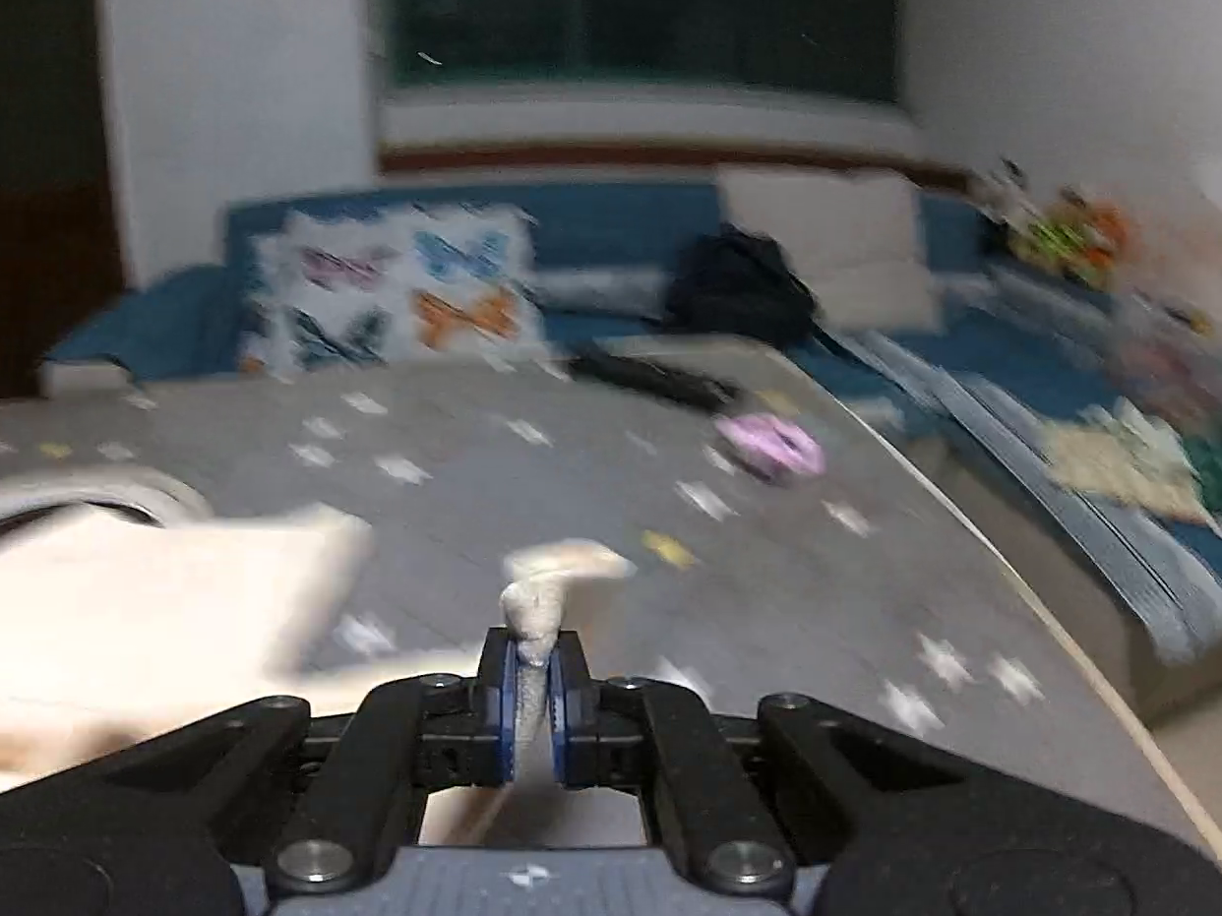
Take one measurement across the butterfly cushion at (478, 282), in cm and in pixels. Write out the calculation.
Real size ~ 28.7 cm
Edge pixels: (403, 286), (529, 280)
Size in the image = sqrt((529 - 403)**2 + (286 - 280)**2) = 126 px
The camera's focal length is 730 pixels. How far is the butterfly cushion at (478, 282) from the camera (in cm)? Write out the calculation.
Distance = focal length * real size / size in the image = 730 * 28.7 / 126 = 166.3 cm
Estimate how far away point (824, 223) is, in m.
1.791
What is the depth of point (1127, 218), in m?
1.423
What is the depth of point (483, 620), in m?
0.340
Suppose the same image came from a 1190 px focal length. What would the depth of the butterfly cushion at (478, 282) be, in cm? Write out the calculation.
Distance = focal length * real size / size in the image = 1190 * 28.7 / 126 = 271.1 cm
